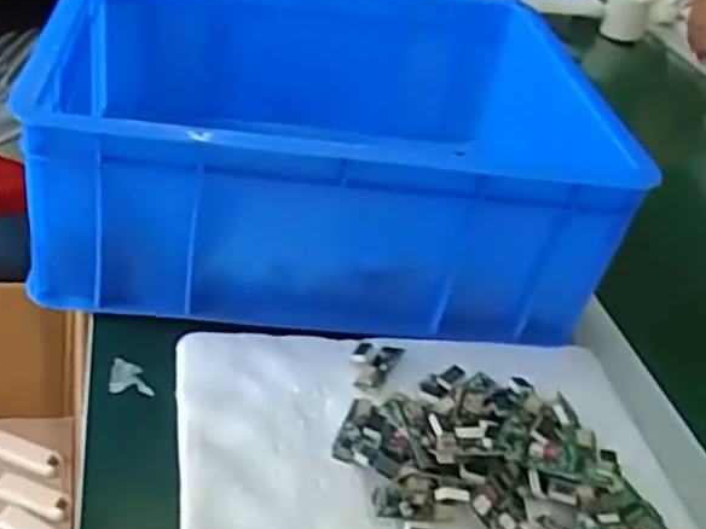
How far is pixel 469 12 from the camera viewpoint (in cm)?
61.6

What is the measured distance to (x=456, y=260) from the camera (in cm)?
46.1

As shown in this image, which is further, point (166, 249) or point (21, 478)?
point (21, 478)

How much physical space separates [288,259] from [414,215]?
74 millimetres

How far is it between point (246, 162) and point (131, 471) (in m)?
0.162

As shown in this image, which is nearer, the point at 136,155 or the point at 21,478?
the point at 136,155

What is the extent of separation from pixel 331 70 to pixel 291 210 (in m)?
0.238

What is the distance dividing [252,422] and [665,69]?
35.59 inches

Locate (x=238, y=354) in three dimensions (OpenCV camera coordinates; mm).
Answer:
(-63, 49, 437)

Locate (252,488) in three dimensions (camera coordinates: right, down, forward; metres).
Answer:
(-0.046, 0.102, 0.369)

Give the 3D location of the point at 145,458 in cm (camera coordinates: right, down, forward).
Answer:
(-10.2, 9.6, 39.3)

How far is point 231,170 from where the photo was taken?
40.2 cm

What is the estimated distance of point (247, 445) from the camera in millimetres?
387

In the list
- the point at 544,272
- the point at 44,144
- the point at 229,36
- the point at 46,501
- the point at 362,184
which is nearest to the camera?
the point at 44,144

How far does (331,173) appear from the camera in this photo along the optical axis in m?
0.410

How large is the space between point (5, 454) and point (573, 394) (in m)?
0.911

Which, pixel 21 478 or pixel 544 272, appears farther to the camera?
pixel 21 478

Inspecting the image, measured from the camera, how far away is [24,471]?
109.2 centimetres

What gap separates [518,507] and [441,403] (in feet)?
0.193

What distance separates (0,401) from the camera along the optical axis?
1.137 metres

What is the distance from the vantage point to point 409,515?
364mm

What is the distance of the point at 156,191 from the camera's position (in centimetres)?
40.9

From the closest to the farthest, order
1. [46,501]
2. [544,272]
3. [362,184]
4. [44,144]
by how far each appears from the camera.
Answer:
[44,144] < [362,184] < [544,272] < [46,501]
